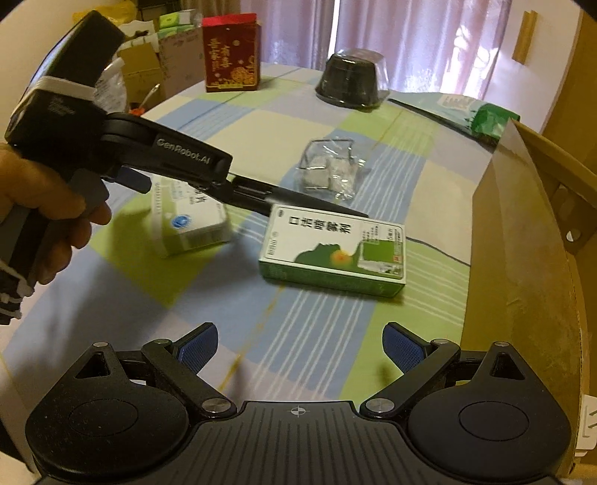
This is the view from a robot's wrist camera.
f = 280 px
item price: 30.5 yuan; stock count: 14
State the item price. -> The item price is 30.5 yuan.
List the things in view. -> Handheld gripper, hand, green and white box, smaller white box, red packet, clear plastic package, dark container with clear lid, green and white pouch, cardboard boxes, checkered tablecloth, curtains, black gripper jaws.
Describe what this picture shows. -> A hand holds a black gripper tool beside a green and white box on a checkered tablecloth, with an open cardboard box on the right and black gripper jaws in the foreground.
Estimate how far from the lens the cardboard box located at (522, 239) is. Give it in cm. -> 14.5 centimeters
